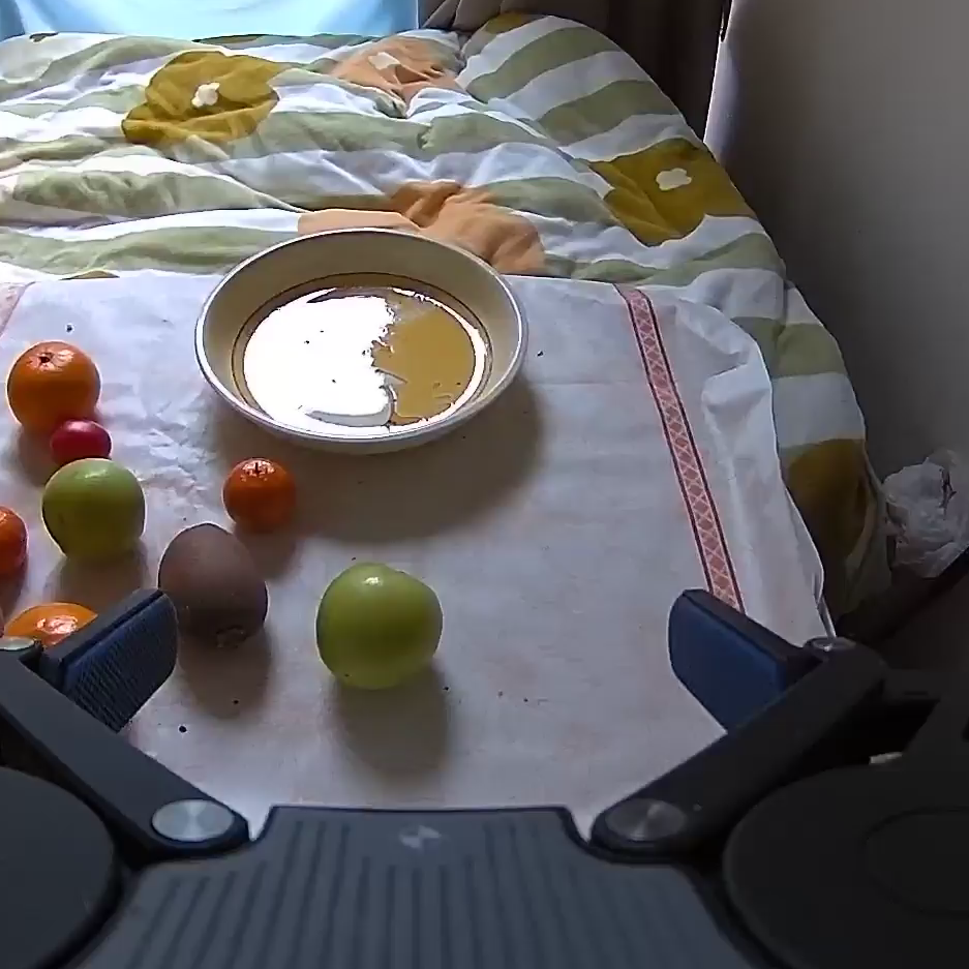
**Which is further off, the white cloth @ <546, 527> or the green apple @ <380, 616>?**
the white cloth

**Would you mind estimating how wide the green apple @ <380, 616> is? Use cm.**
roughly 5.2 cm

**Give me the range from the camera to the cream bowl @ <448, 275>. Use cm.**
roughly 50.7 cm

